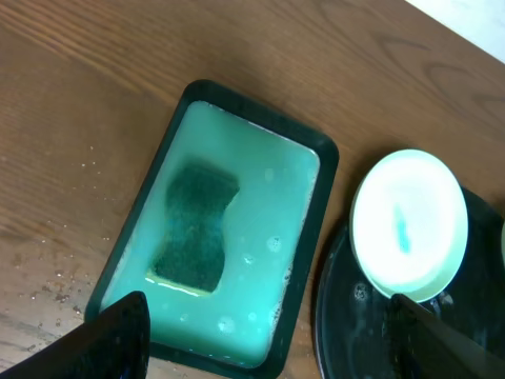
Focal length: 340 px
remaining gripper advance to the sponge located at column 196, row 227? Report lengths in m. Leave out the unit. 0.230
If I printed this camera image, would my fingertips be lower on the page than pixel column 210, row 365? no
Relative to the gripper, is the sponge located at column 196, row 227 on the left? yes
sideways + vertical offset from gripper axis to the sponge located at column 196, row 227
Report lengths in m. 0.073 to the left, 0.119 down
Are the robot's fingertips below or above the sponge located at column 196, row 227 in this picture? below
